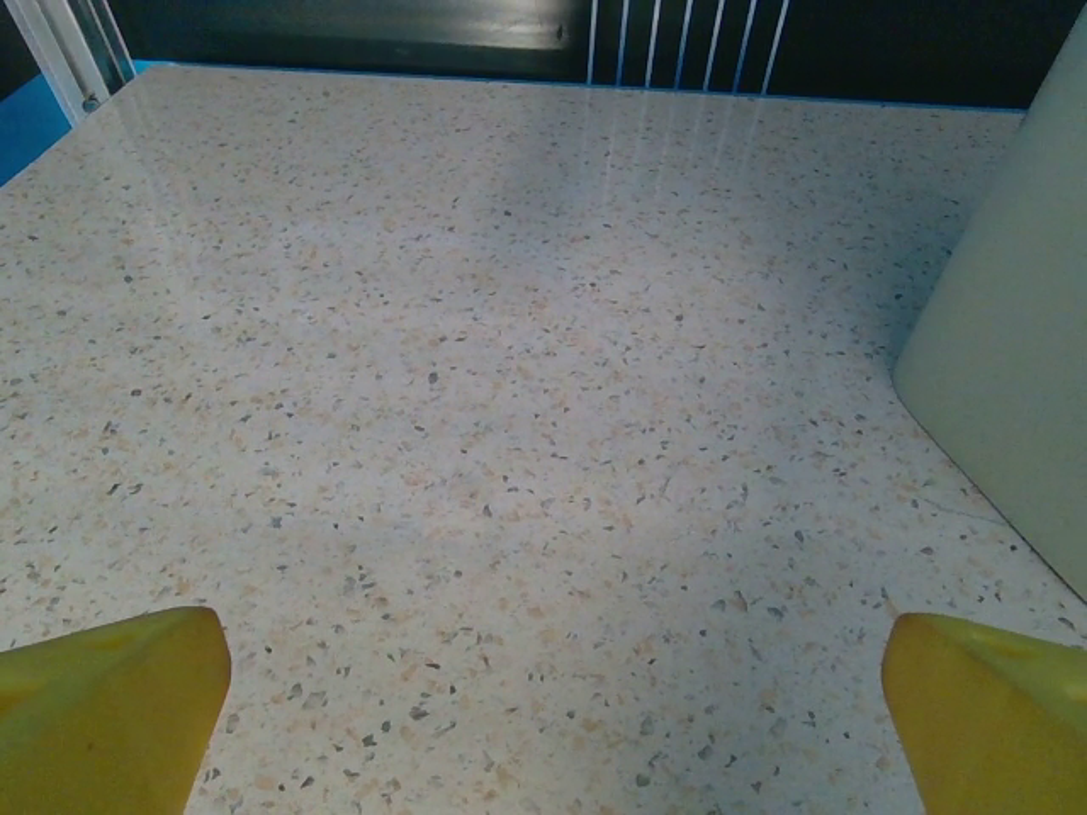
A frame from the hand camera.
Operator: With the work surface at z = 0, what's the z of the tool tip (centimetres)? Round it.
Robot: 7 cm
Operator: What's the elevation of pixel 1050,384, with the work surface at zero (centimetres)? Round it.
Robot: 4 cm
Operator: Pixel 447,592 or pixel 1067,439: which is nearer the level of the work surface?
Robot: pixel 447,592
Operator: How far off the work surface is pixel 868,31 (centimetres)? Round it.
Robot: 3 cm
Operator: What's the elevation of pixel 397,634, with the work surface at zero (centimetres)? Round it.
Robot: 0 cm
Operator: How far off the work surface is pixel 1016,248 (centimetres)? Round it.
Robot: 7 cm
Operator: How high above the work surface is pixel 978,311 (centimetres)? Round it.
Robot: 5 cm
